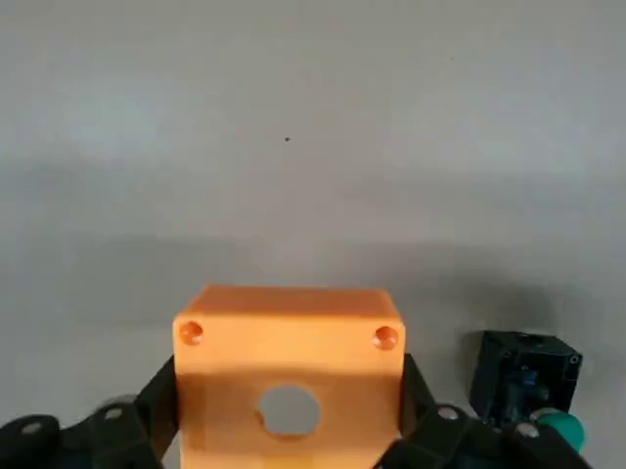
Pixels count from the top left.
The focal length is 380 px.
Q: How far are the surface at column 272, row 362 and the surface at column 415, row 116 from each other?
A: about 24.2 cm
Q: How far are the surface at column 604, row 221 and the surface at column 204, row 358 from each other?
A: about 35.0 cm
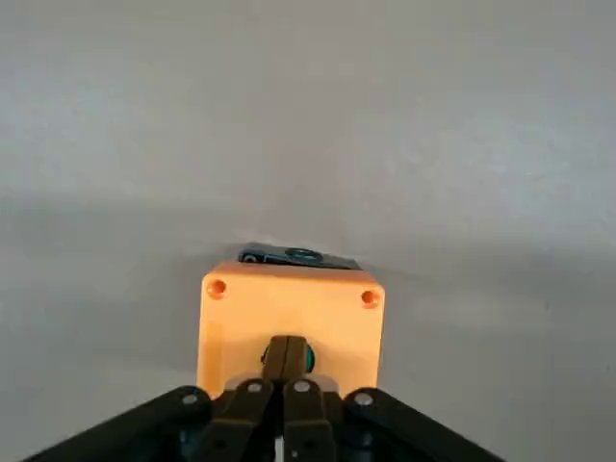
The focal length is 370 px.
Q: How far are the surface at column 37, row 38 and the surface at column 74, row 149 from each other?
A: about 6.5 cm
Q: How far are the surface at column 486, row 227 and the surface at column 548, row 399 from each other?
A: about 12.8 cm
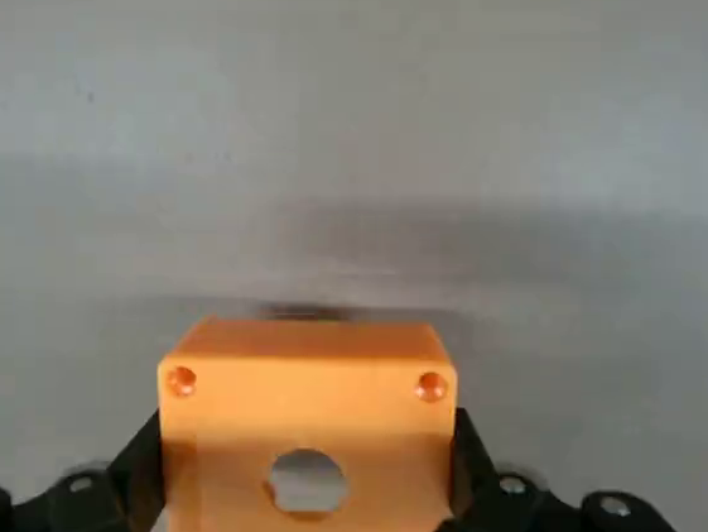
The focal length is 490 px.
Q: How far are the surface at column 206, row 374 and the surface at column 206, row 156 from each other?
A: about 9.9 cm
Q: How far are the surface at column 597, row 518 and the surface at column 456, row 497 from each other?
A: about 3.7 cm
